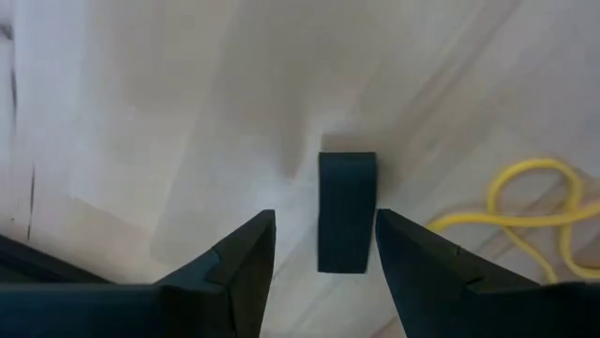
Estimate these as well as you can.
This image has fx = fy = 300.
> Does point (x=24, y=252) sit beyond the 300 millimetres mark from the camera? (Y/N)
N
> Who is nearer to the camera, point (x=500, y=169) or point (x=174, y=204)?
point (x=500, y=169)
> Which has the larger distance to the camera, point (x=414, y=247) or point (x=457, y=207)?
point (x=457, y=207)
